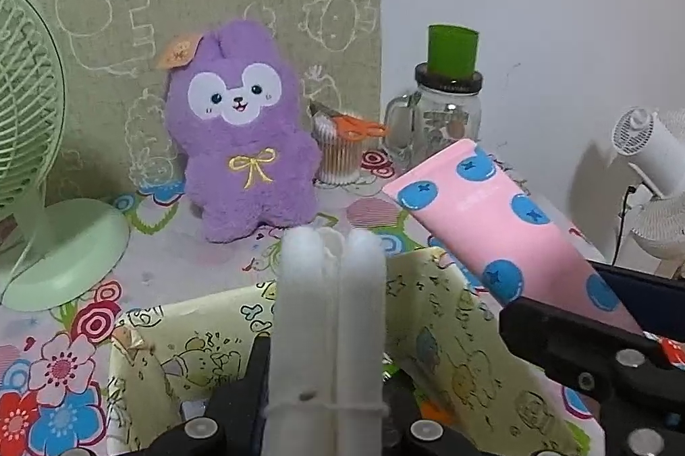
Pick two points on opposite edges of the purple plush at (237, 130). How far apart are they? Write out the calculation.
True size ≈ 12.2 cm
Endpoints: (181, 147), (299, 113)
Apparent size = √((299 − 181)² + (147 − 113)²) = 123 px
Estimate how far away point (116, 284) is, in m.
0.371
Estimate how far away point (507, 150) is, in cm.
61.7
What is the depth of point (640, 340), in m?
0.075
